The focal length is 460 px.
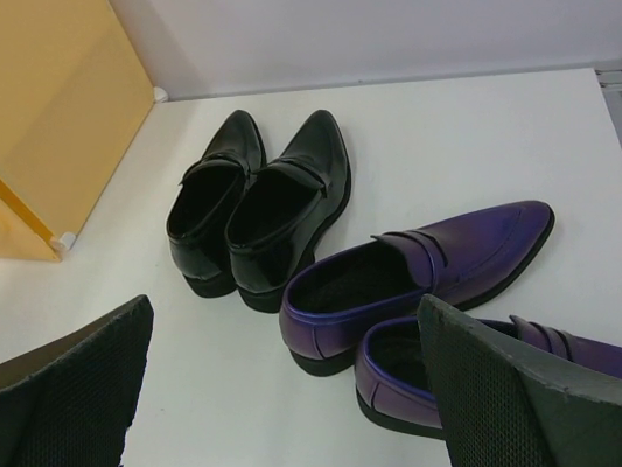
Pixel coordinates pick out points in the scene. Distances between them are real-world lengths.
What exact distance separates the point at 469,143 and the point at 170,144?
460 millimetres

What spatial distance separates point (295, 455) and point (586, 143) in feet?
1.659

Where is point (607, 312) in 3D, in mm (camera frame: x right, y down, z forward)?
(283, 75, 445)

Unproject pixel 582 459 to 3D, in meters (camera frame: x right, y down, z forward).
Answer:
(0.039, 0.033, 0.067)

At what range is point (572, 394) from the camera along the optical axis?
0.232 feet

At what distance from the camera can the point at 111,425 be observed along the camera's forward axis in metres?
0.111

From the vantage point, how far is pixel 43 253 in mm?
615

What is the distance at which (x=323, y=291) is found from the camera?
0.426 meters

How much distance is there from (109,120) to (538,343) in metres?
0.662

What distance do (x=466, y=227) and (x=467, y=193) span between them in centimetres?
12.4

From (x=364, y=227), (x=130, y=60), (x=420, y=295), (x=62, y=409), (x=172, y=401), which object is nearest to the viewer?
(x=62, y=409)

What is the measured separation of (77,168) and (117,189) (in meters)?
0.068

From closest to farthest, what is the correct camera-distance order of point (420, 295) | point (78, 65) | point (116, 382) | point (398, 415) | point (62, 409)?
point (62, 409) → point (116, 382) → point (398, 415) → point (420, 295) → point (78, 65)

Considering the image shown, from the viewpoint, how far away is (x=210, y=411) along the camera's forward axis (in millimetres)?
448

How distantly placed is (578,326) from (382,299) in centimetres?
19.3

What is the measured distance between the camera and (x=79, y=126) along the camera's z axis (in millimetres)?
647

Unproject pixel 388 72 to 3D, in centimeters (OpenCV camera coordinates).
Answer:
(12.4, -26.0, 75.0)

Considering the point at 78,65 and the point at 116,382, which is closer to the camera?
the point at 116,382

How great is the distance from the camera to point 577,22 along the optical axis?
0.649 meters

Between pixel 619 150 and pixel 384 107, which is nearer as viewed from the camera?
pixel 619 150

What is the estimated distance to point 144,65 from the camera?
0.811 m

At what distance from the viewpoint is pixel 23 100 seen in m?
0.549

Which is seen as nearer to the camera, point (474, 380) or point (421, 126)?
point (474, 380)
